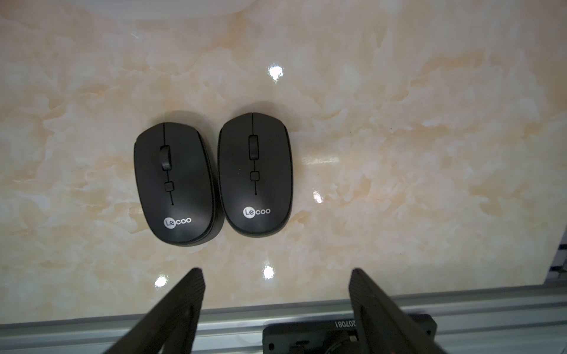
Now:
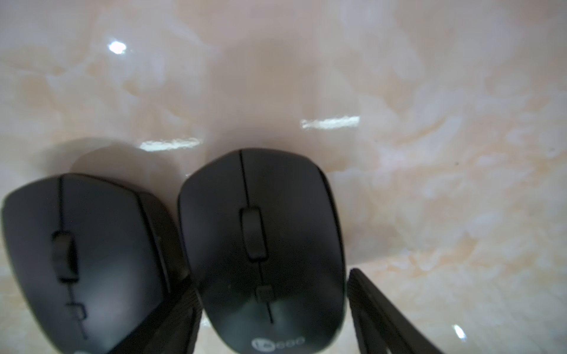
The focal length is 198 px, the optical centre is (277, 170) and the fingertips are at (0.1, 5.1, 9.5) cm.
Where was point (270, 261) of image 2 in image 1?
[259, 160]
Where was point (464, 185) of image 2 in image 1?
[356, 145]
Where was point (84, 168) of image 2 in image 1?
[173, 120]
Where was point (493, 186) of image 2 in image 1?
[370, 146]
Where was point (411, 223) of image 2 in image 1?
[334, 165]
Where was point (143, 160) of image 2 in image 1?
[202, 118]
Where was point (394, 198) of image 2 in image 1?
[323, 149]
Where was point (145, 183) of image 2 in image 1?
[200, 130]
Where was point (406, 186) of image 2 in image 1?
[327, 142]
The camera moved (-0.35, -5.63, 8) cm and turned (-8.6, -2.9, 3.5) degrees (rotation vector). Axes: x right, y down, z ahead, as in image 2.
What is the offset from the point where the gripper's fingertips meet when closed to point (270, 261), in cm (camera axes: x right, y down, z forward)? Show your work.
Same point in image 1: (259, 160)
Lens distortion: small
With the camera's turn undone = (259, 160) rotated by (8.6, 2.9, -3.5) degrees = (267, 131)
Parallax in y = 131 - 261 = -130 px
Pixels from centre = 131 - 170 = -39 px
Depth = (focal length * move down - pixels from centre * move ahead) / parallax = (198 * (-5.63) - (-39) * 8) / (-130) = (-1114.74 - (-312)) / (-130) = -802.74 / (-130) = 6.2 cm
Right of the camera ≈ -0.2 cm
Down from the camera ≈ 2.6 cm
Offset = (right, down, depth) - fingertips = (-0.2, 2.6, 6.2) - (0.1, 5.1, 9.5) = (-0.3, -2.5, -3.3) cm
Would closing now pinch that exact spot? no
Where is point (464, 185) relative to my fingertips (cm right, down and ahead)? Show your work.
Same point in image 1: (356, 145)
Lens distortion: small
With the camera's turn undone = (356, 145) rotated by (8.6, 2.9, -3.5) degrees = (368, 108)
Parallax in x = 368 - 464 = -96 px
Pixels from centre = 368 - 277 = 91 px
Depth = (focal length * move right - pixels from centre * move ahead) / parallax = (198 * (-0.35) - 91 * 8) / (-96) = (-69.3 - 728) / (-96) = -797.3 / (-96) = 8.3 cm
Right of the camera = (x - centre x) * depth / focal length = (464 - 277) * 8.3 / 198 = 7.8 cm
Down from the camera = (y - centre y) * depth / focal length = (185 - 170) * 8.3 / 198 = 0.6 cm
Offset = (right, down, depth) - fingertips = (7.8, 0.6, 8.3) - (0.1, 5.1, 9.5) = (7.7, -4.5, -1.2) cm
Would closing now pinch that exact spot? no
